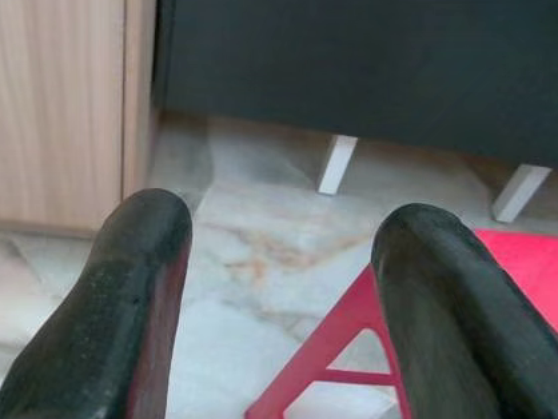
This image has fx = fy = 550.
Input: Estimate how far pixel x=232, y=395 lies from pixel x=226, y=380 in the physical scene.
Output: 23 mm.
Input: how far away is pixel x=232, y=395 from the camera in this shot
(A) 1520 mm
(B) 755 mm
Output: B
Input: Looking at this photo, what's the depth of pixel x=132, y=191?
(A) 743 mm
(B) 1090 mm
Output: A
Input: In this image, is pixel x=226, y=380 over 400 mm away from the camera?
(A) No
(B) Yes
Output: B
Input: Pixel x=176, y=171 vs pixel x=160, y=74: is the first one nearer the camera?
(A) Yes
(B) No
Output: B
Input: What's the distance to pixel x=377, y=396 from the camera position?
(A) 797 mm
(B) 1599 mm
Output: A
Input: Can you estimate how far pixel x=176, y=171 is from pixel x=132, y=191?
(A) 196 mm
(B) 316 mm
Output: B
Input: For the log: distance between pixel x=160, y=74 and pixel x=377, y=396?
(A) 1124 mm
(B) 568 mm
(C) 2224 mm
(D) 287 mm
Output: B
